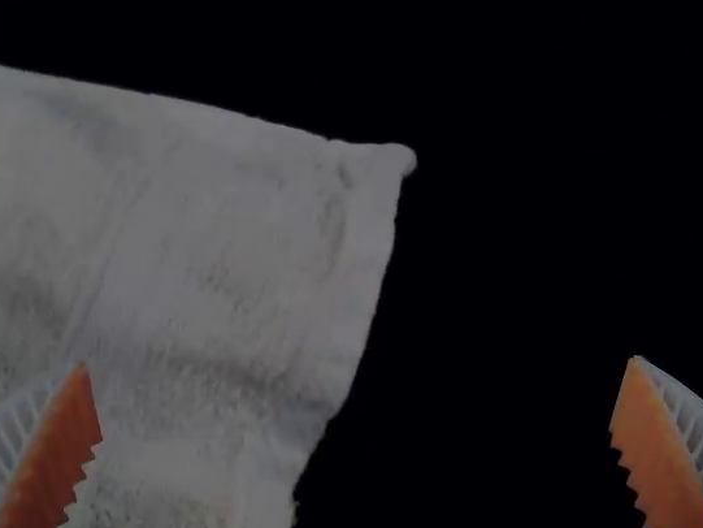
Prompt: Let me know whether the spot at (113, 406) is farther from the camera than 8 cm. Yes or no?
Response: yes

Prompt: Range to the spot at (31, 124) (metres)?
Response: 0.238 m

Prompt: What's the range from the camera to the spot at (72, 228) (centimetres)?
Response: 21.9 cm

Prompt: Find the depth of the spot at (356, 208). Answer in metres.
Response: 0.216 m

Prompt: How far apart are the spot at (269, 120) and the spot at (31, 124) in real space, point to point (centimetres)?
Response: 9.1 cm

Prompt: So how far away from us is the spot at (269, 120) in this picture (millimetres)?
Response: 237 mm

